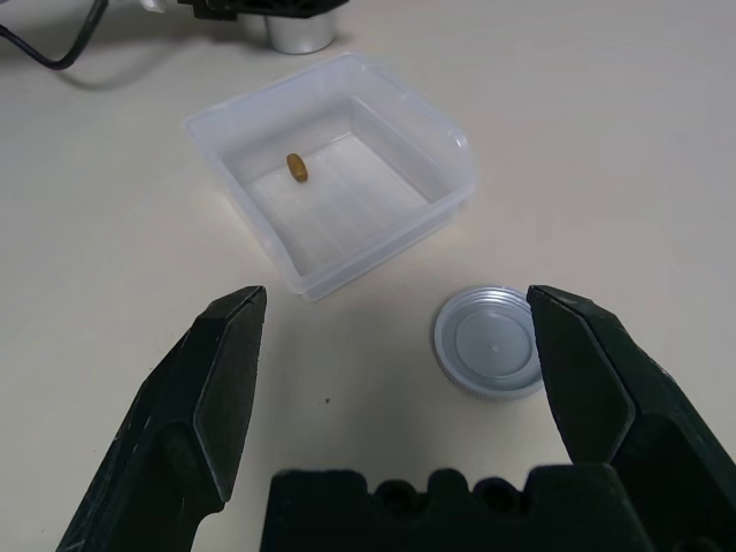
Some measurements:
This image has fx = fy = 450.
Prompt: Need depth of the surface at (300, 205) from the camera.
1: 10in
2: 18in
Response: 1

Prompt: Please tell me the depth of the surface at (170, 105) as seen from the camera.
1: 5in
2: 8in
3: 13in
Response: 3

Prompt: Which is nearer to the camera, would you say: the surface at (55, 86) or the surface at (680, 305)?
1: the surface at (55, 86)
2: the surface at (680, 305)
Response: 2

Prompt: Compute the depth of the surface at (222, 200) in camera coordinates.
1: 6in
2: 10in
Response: 2

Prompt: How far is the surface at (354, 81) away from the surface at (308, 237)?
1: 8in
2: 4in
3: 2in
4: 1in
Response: 2

